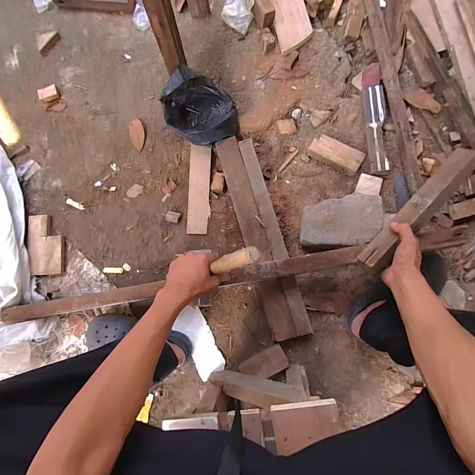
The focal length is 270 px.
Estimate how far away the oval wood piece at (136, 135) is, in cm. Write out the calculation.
Edge pixels: (134, 119), (141, 151)
Real size ≈ 9.9 cm
Size in the image = √((141 − 134)² + (151 − 119)²) = 33 px
Distance from the camera = focal length × real size ÷ size in the image = 270 × 9.9 ÷ 33 = 81.0 cm
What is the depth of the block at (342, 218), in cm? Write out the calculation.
Edge pixels: (300, 227), (384, 215)
Real size ≈ 22.1 cm
Size in the image = √((384 − 300)² + (227 − 215)²) = 85 px
Distance from the camera = focal length × real size ÷ size in the image = 270 × 22.1 ÷ 85 = 70.2 cm
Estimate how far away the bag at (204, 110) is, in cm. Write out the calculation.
Edge pixels: (167, 81), (238, 135)
Real size ≈ 24.8 cm
Size in the image = √((238 − 167)² + (135 − 81)²) = 89 px
Distance from the camera = focal length × real size ÷ size in the image = 270 × 24.8 ÷ 89 = 75.2 cm
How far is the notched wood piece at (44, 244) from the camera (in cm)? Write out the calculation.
Edge pixels: (46, 214), (45, 276)
Real size ≈ 17.9 cm
Size in the image = √((46 − 45)² + (276 − 214)²) = 62 px
Distance from the camera = focal length × real size ÷ size in the image = 270 × 17.9 ÷ 62 = 78.0 cm
